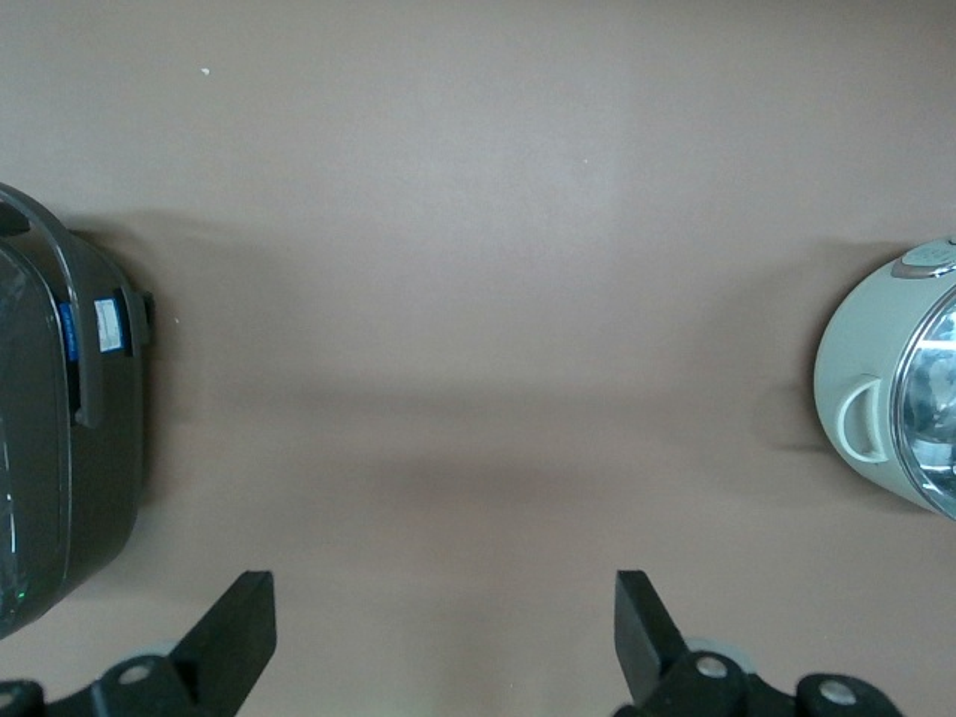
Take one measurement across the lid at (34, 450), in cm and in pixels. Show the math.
Physical size ≈ 28.2 cm
Endpoints: (34, 271), (34, 616)
Size in the image = 616 − 271 = 345 px
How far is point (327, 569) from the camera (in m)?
0.627
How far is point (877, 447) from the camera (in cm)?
47.8
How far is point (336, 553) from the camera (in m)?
0.623
